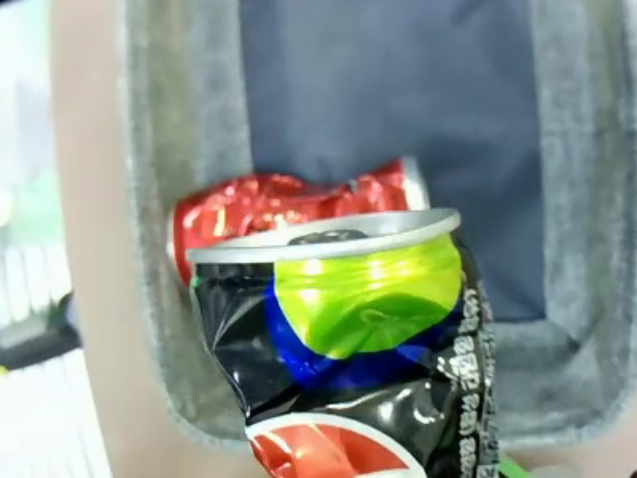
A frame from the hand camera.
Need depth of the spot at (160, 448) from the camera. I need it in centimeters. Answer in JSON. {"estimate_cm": 36.7}
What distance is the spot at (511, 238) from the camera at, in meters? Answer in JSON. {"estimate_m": 0.295}
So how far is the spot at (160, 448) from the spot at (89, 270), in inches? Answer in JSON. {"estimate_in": 5.0}
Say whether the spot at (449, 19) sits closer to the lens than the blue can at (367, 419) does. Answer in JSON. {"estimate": false}
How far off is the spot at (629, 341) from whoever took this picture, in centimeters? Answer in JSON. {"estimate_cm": 22.1}
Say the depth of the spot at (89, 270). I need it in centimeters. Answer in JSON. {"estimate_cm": 35.9}
